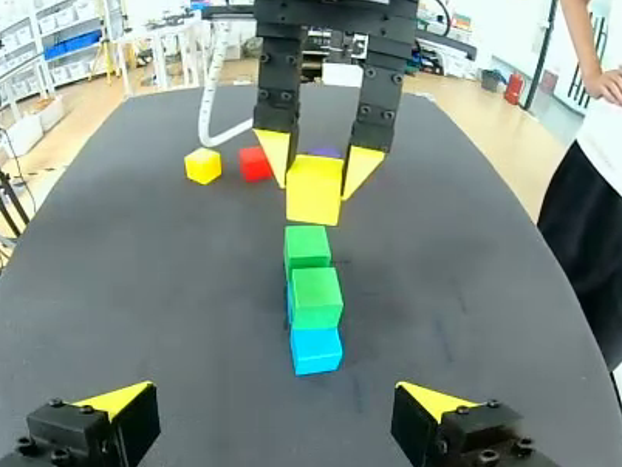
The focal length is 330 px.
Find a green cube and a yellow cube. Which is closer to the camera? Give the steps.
Green cube: pixel (316, 296), depth: about 20.3 cm
Yellow cube: pixel (313, 177), depth: about 17.9 cm
Compare the depths: 17.9 < 20.3
Closer: yellow cube
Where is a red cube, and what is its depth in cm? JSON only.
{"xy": [254, 167], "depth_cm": 36.2}
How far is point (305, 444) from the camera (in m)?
0.20
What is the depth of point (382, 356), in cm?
23.8
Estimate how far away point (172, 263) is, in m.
0.29
